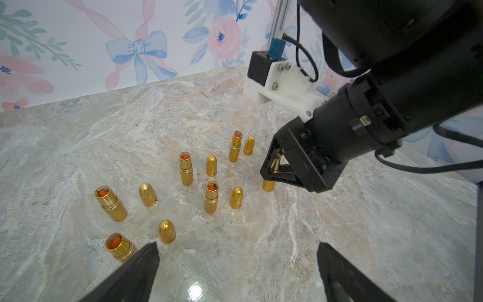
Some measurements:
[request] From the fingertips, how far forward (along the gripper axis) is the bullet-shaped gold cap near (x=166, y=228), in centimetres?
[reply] Looks like 8.1 cm.
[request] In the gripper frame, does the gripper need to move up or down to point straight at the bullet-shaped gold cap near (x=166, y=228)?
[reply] Go down.
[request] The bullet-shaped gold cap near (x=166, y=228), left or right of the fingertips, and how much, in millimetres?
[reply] Close to 86 mm left.
